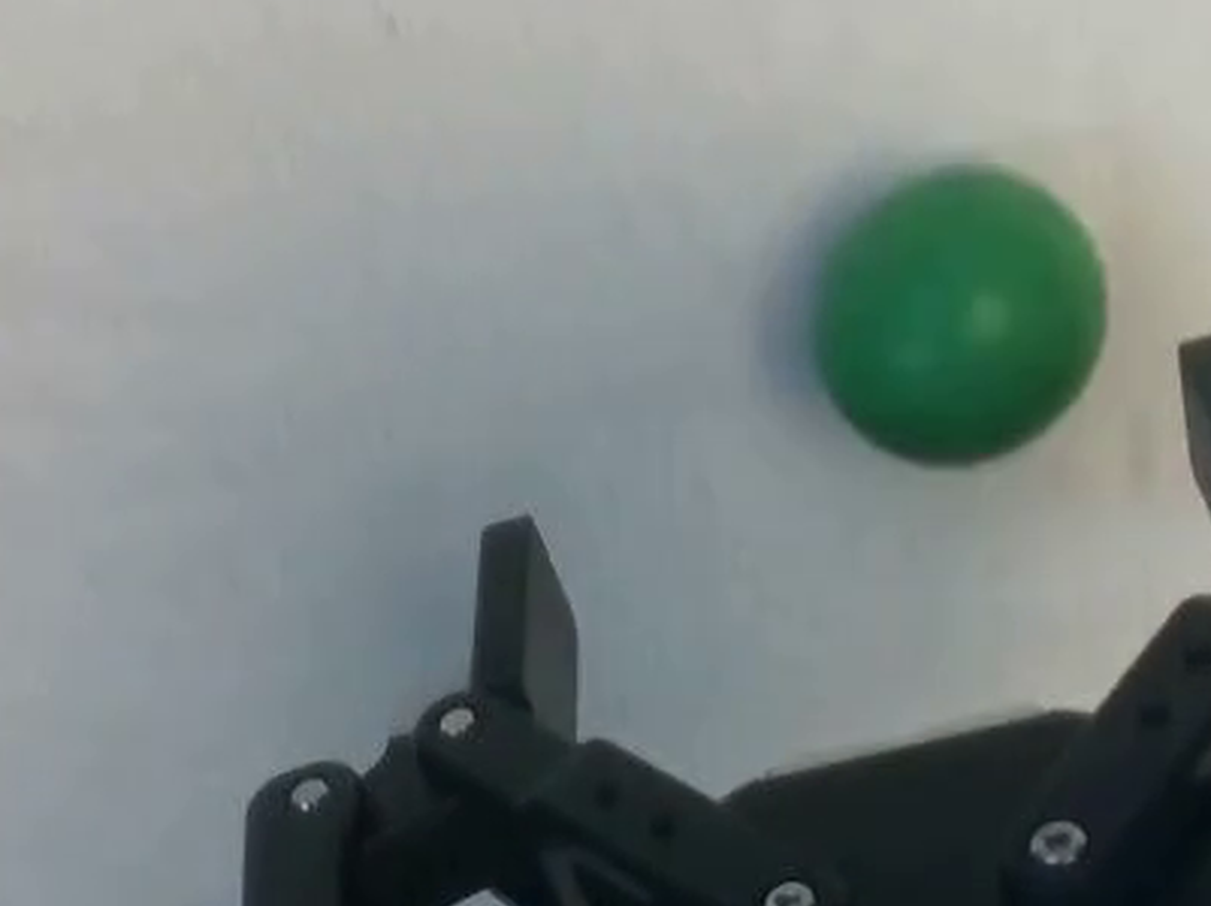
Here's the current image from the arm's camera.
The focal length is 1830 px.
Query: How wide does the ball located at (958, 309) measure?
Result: Just about 4.3 centimeters.
